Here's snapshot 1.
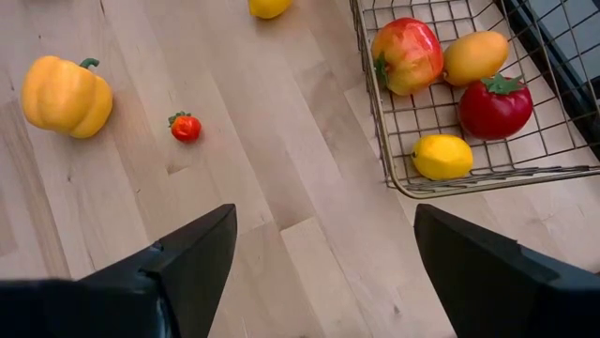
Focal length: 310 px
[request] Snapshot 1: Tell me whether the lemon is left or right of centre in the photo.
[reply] right
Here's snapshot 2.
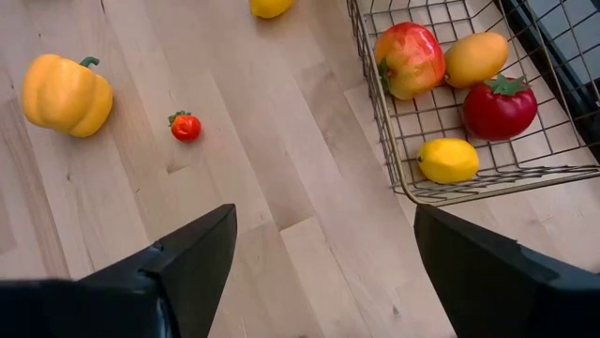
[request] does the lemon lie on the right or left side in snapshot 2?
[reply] right
